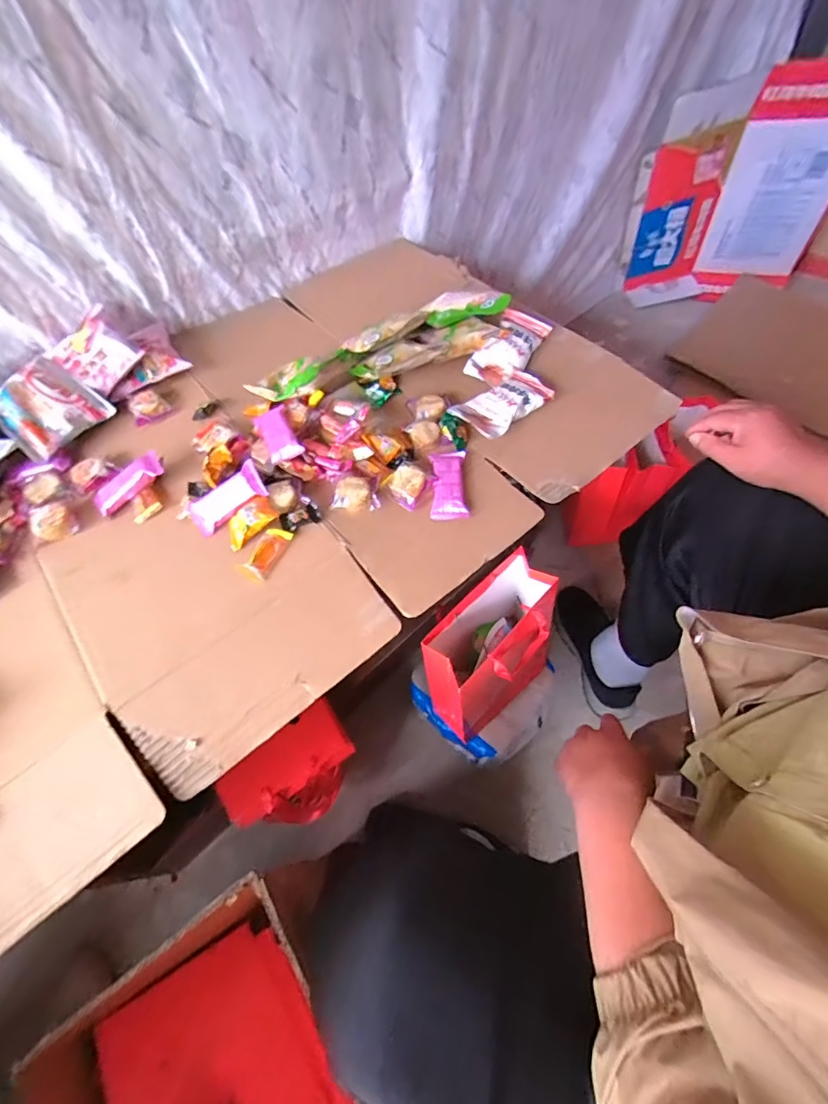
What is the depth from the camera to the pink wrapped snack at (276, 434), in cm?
58.0
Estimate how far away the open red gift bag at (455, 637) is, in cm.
66.3
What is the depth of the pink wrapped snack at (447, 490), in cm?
57.9
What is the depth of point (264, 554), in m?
0.52
